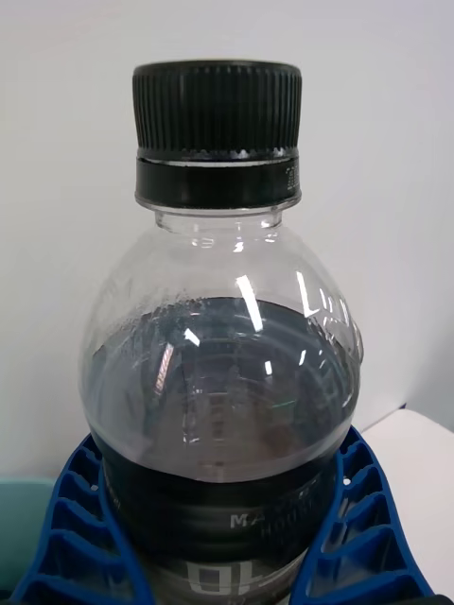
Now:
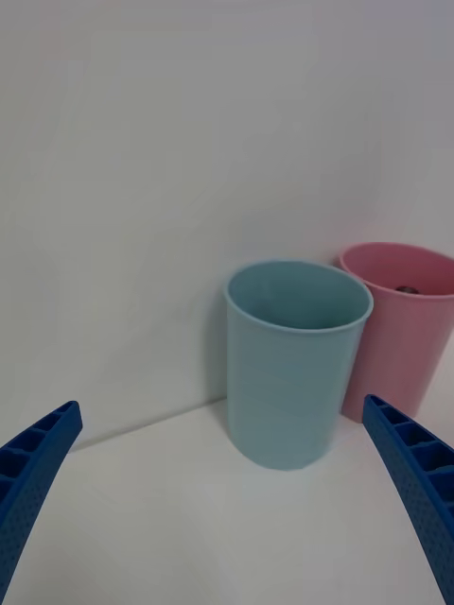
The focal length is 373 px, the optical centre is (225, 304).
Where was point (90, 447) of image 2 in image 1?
out of view
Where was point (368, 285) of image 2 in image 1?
out of view
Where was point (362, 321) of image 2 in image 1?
out of view
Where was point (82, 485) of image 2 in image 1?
out of view
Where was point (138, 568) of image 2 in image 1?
out of view
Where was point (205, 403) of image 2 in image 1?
out of view
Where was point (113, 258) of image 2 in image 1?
out of view
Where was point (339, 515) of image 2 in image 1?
out of view
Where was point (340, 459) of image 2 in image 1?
out of view
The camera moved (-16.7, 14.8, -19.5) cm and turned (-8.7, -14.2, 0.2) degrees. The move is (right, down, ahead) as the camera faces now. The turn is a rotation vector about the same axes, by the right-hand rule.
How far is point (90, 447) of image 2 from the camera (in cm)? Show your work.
In image 1: out of view, so can't triangulate
Depth: about 47.2 cm
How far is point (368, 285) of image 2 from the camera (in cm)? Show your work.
In image 1: out of view, so can't triangulate
Depth: about 41.2 cm
